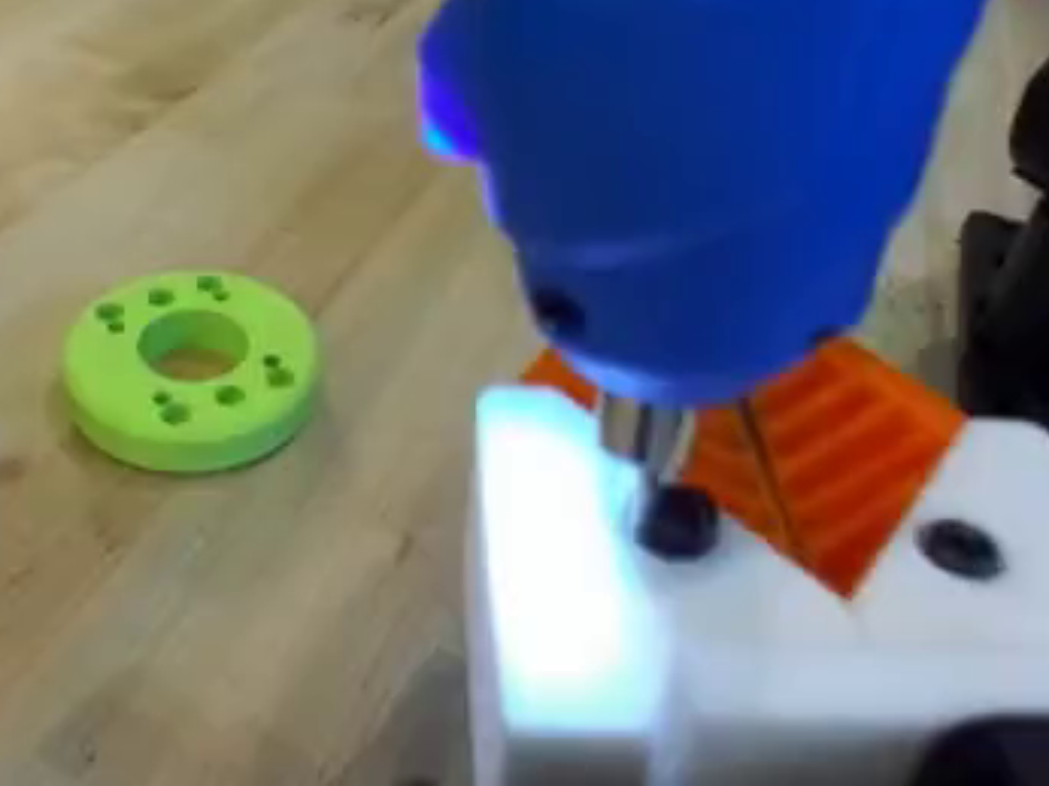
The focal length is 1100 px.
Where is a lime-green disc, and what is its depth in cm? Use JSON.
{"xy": [192, 344], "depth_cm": 40.7}
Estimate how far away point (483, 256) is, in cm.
48.6
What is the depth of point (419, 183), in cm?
52.7
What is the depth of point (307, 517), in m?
0.357
